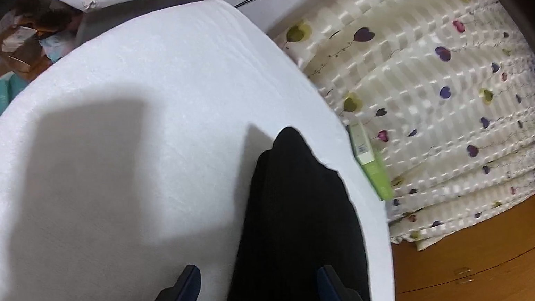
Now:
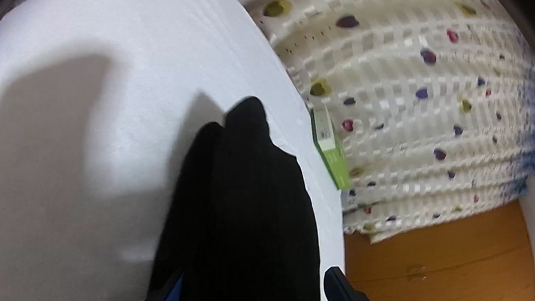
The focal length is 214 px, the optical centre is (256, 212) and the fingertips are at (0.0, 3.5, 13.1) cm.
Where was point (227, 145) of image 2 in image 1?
[274, 166]
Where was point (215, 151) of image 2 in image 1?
[266, 174]
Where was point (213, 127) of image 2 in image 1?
[266, 153]
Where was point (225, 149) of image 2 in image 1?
[273, 171]
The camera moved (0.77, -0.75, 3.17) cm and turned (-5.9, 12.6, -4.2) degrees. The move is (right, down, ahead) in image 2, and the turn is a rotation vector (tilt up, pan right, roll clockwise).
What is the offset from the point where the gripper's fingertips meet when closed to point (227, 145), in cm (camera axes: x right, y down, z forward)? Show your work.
Same point in image 1: (274, 166)
Lens distortion: too large to triangulate
Depth by eye ≈ 13.6 cm
Right of the camera ≈ -1.9 cm
Down from the camera ≈ -4.5 cm
From the fingertips = (right, down, depth) - fingertips = (-1.9, -4.5, 13.6) - (0.0, 3.5, 13.1) = (-1.9, -8.0, 0.5) cm
If I closed now, would that point be between the fingertips? no
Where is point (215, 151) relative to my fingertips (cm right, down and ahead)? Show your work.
Same point in image 1: (266, 174)
Lens distortion: too large to triangulate
Depth by eye ≈ 13.5 cm
Right of the camera ≈ -2.7 cm
Down from the camera ≈ -4.0 cm
From the fingertips = (right, down, depth) - fingertips = (-2.7, -4.0, 13.5) - (0.0, 3.5, 13.1) = (-2.7, -7.5, 0.4) cm
If I closed now, would that point be between the fingertips? no
